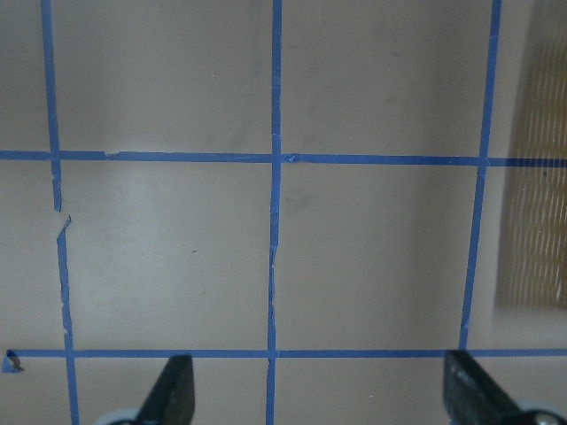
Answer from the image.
- depth reading for the surface at x=480, y=201 (metres): 0.484
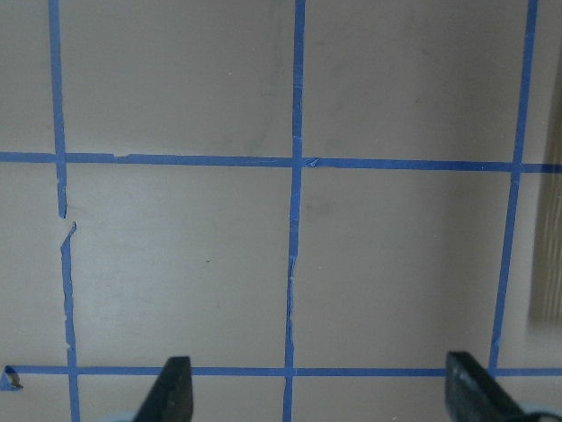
- depth reading for the surface at x=336, y=13 (metres): 0.419
